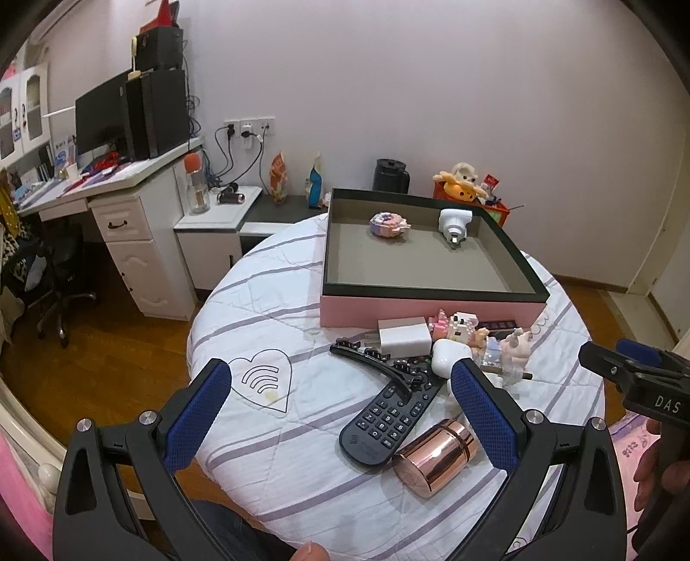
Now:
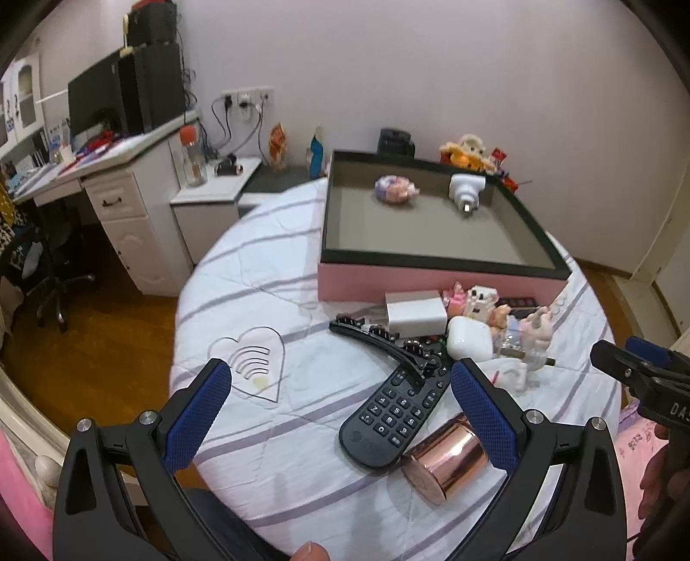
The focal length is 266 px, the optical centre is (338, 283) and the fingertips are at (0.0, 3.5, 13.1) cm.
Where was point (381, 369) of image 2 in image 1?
[375, 384]
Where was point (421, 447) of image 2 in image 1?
[409, 448]
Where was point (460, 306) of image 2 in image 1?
[444, 330]
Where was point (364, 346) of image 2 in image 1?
[360, 365]
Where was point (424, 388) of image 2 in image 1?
[412, 400]
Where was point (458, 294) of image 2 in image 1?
[442, 319]
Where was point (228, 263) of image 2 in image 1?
[239, 292]
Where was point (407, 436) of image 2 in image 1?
[397, 439]
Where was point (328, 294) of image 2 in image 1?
[329, 321]
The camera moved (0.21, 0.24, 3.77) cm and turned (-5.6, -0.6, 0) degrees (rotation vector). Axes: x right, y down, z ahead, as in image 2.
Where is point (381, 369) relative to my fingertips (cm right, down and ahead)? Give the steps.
In image 1: (375, 384)
Lens distortion: too large to triangulate
Depth by eye ~ 20.1 cm
Right of the camera ~ 3.4 cm
Down from the camera ~ 6.8 cm
From the fingertips = (right, down, depth) - fingertips = (3.4, 6.8, 20.1) - (0.0, 3.5, 13.1) = (3.4, 3.3, 7.0) cm
Would closing now pinch that exact spot? no
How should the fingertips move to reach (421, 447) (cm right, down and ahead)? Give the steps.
In image 1: (409, 448)
Lens distortion: significant, but it mostly cancels in the depth
Corrected for the turn = (409, 448) rotated by (5.6, 0.6, 0) degrees = (408, 414)
Disparity in y = 414 - 447 = -33 px
Pixels from centre = 414 - 283 = 131 px
Depth = (focal length * move down - pixels from centre * move ahead) / disparity = (266 * 0.24 - 131 * 3.77) / (-33) = (63.84 - 493.87) / (-33) = -430.03 / (-33) = 13.0 cm
Right of the camera ~ 4.9 cm
Down from the camera ~ 9.7 cm
From the fingertips = (right, down, depth) - fingertips = (4.9, 9.7, 13.0) - (0.0, 3.5, 13.1) = (4.9, 6.2, -0.1) cm
Would closing now pinch that exact spot? no
